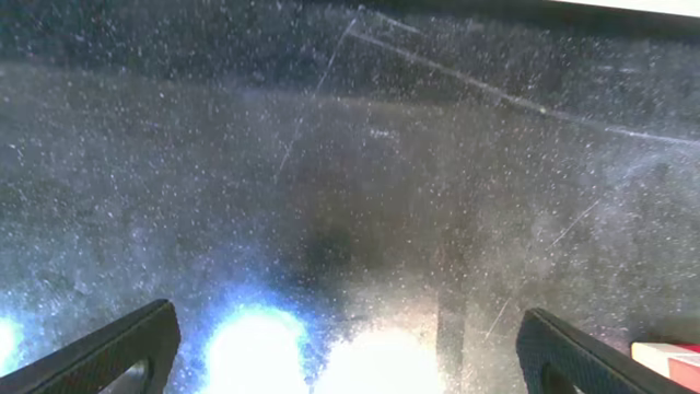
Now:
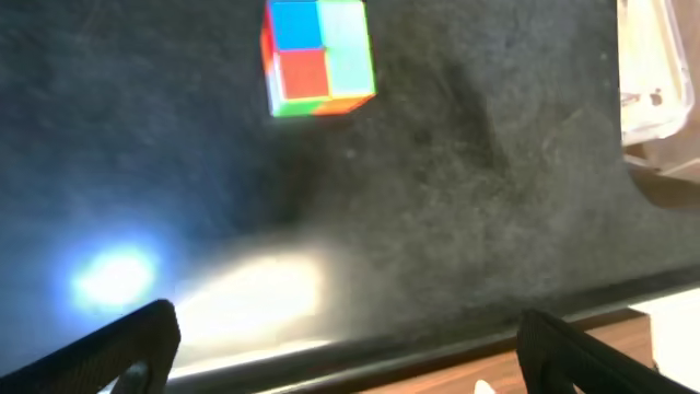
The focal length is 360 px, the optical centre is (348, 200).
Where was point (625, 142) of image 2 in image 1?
out of view
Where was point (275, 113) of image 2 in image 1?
out of view
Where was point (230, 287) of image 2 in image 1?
out of view
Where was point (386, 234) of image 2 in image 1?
out of view
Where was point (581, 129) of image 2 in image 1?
out of view
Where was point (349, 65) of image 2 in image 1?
out of view
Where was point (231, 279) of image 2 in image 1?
out of view
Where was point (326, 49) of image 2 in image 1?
out of view
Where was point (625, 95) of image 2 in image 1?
out of view
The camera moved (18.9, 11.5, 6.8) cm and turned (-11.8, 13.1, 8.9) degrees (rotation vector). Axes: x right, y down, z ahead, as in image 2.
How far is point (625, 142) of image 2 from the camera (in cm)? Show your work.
Same point in image 1: out of view, so can't triangulate
Depth ≈ 30.2 cm
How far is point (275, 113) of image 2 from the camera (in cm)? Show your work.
Same point in image 1: out of view, so can't triangulate
Depth ≈ 21.5 cm
